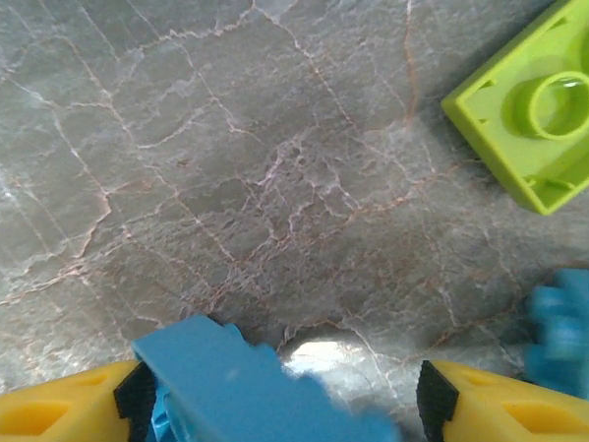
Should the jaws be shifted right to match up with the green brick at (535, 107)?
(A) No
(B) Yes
(B)
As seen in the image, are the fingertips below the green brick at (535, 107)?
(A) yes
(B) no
(A)
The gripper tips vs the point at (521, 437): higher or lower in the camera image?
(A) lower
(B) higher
(B)
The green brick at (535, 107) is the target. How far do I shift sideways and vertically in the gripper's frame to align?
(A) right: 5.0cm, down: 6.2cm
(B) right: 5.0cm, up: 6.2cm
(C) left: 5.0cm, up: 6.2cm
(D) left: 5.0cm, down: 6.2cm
(B)
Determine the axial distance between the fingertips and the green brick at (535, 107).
1.1cm
